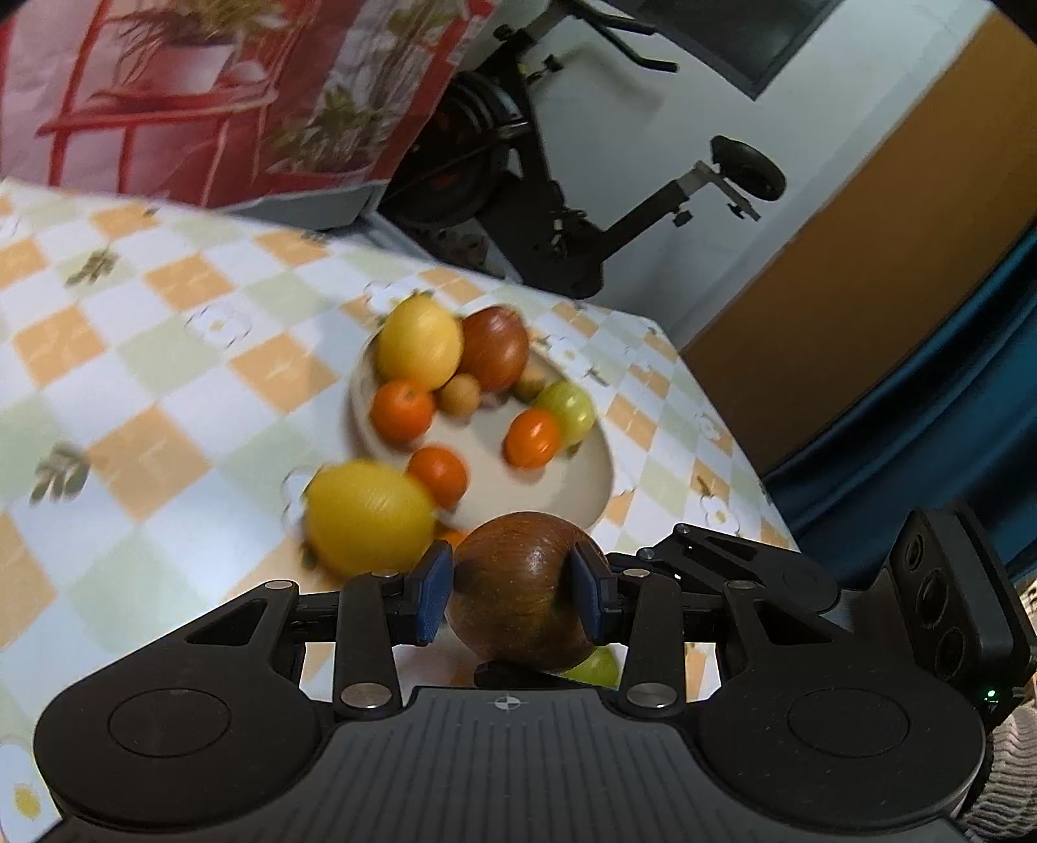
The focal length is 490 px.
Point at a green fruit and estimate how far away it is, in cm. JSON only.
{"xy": [563, 399], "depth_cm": 35.1}
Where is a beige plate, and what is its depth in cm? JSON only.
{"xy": [574, 487], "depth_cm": 34.8}
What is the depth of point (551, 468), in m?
0.36
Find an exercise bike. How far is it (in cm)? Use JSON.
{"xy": [455, 174], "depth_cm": 119.1}
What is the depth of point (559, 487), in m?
0.35
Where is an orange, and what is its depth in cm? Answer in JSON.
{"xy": [401, 408], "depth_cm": 27.6}
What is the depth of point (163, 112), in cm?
47.0
